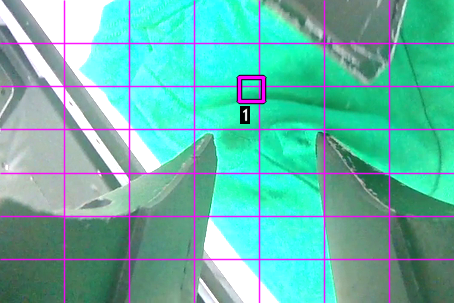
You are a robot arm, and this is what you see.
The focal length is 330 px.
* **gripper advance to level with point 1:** 5.3 cm.
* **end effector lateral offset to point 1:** 1.0 cm left.
